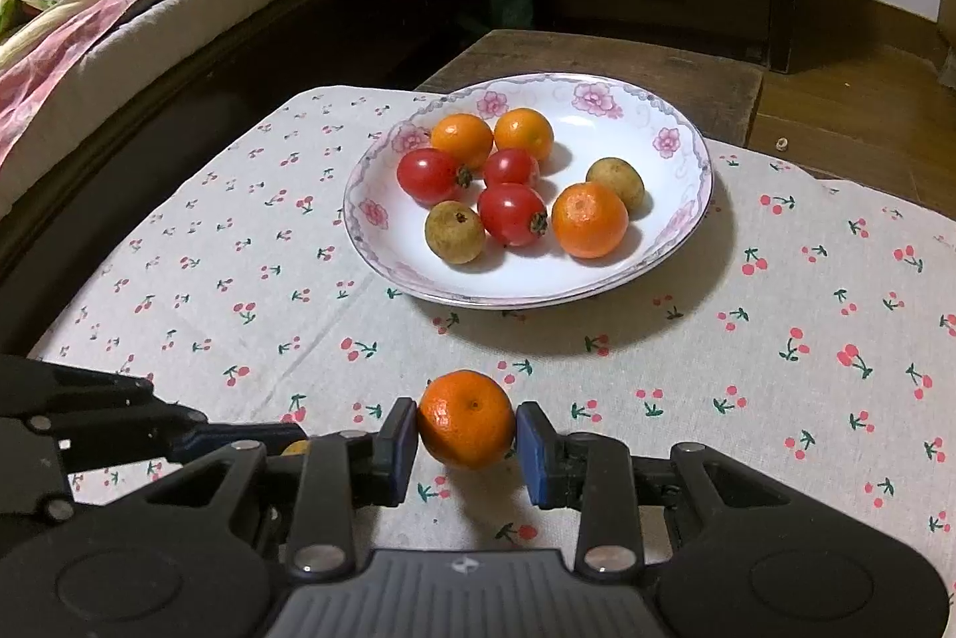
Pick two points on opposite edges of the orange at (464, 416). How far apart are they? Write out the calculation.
Physical size: about 2.9 cm
Endpoints: (450, 373), (481, 467)
Size in the image = sqrt((481 - 450)^2 + (467 - 373)^2) = 99 px
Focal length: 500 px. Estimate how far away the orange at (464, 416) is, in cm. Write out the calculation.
Distance = focal length * physical size / size in the image = 500 * 2.9 / 99 = 14.6 cm
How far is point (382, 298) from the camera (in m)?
0.246
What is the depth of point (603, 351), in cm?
20.0
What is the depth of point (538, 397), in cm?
19.3
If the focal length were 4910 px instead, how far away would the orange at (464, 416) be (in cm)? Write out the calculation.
Distance = focal length * physical size / size in the image = 4910 * 2.9 / 99 = 143.8 cm
